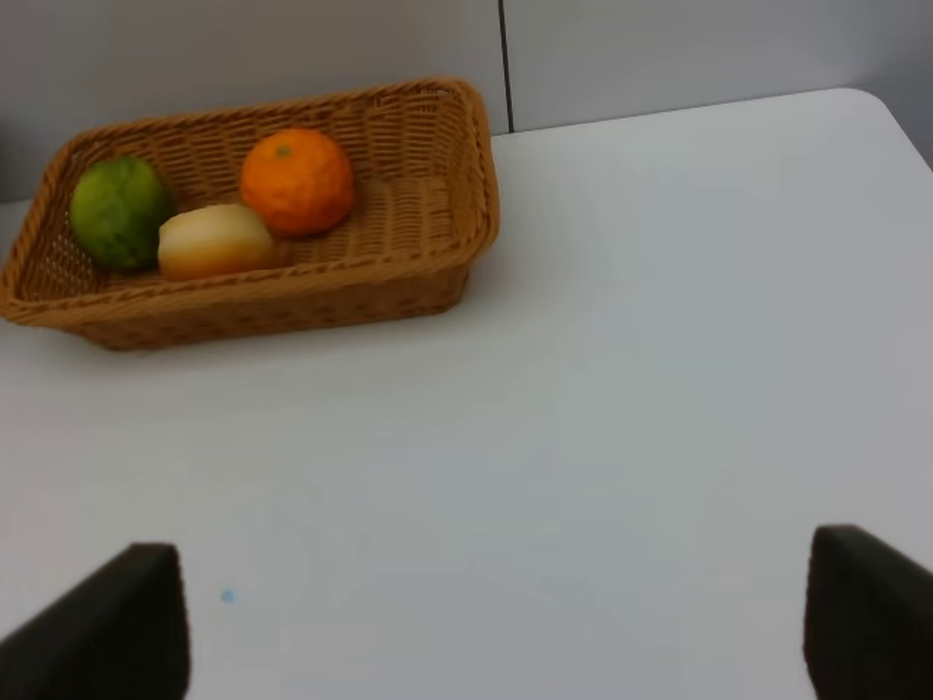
Q: How far would my fingertips travel in a straight line to get to the tan basket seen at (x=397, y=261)? In cm, please. A rough figure will do. Spell it out.
A: thirty-eight centimetres
